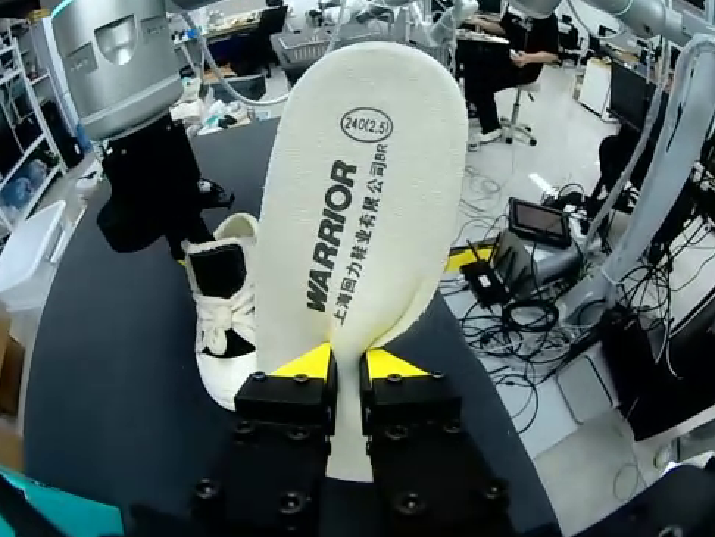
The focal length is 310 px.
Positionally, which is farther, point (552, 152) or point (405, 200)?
point (552, 152)

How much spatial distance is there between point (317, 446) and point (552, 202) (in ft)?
5.91

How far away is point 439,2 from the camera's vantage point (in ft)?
4.37

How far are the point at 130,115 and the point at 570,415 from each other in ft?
4.20

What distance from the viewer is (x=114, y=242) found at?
0.20 metres

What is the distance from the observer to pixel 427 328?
35.4 centimetres

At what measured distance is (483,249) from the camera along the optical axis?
1.31 meters

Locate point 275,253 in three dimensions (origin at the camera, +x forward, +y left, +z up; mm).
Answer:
(112, 30, 5)

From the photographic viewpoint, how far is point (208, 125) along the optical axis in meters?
1.15

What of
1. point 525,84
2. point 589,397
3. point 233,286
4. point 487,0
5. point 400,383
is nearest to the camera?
point 400,383

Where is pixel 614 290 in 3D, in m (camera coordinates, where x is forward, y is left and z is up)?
(0.783, -0.862, -0.104)

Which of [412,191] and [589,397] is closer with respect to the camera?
[412,191]

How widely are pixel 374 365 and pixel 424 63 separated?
10.1cm

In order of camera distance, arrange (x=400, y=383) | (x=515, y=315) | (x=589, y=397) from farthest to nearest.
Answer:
(x=515, y=315)
(x=589, y=397)
(x=400, y=383)

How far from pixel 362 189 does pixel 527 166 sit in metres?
2.25

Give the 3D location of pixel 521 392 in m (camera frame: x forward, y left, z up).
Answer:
(0.896, -0.553, -0.434)

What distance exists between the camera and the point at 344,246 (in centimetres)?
10.5

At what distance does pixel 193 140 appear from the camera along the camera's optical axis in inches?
26.89

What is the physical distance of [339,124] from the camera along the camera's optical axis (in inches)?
3.62

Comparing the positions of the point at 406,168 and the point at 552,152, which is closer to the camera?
the point at 406,168

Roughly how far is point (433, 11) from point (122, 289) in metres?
2.20

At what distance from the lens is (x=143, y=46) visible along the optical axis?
5.33 inches

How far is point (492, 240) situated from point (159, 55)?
4.978 feet
